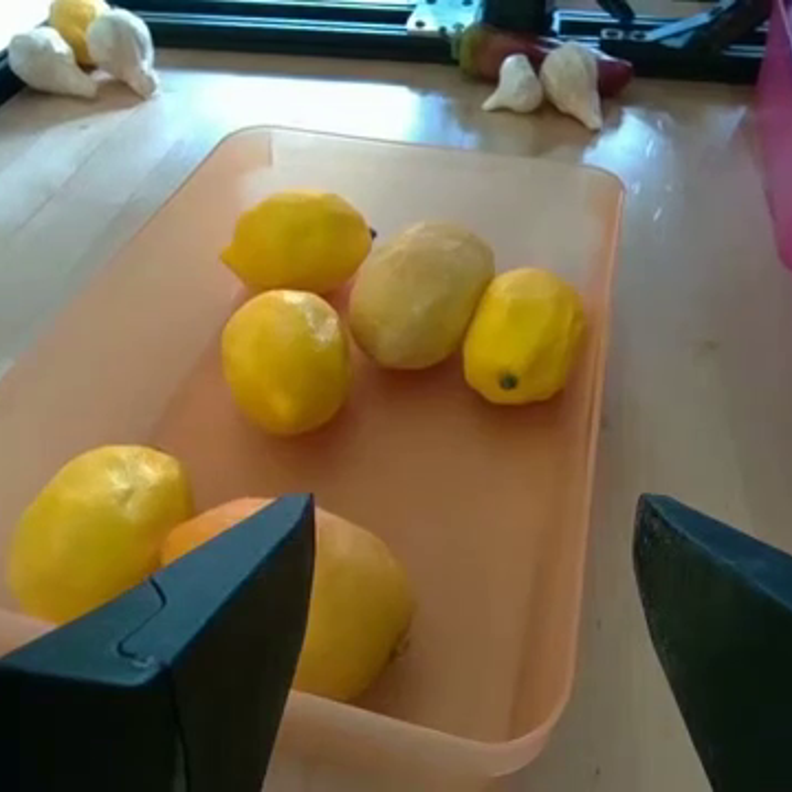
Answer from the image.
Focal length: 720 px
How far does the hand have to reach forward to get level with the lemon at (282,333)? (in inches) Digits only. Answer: 6.5
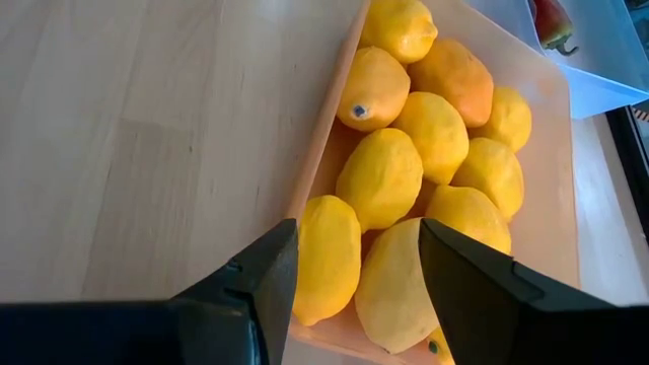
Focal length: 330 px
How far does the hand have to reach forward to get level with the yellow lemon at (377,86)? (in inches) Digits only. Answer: 4.8
